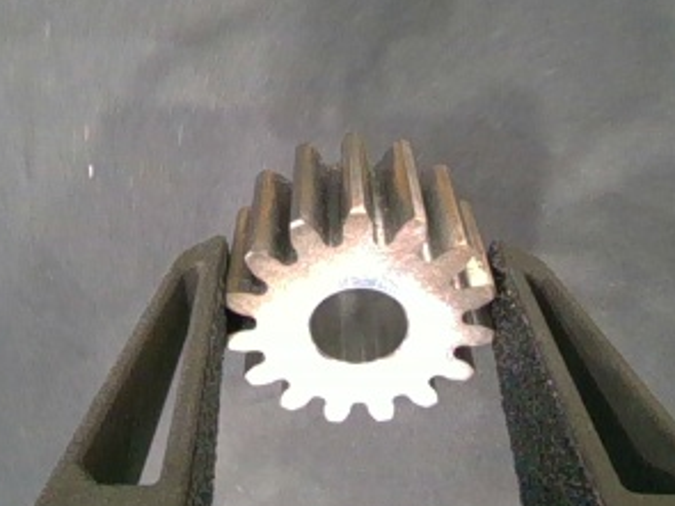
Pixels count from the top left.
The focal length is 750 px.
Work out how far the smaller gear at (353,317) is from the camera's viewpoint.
Its depth is about 116 millimetres.
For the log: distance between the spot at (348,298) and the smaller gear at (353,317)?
Best guess: 3 millimetres.
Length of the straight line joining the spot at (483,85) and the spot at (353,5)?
My estimate is 36 millimetres.
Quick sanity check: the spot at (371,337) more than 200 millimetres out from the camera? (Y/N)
N
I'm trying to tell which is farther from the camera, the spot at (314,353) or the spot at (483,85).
That's the spot at (483,85).
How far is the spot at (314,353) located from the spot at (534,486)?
Close to 37 millimetres.
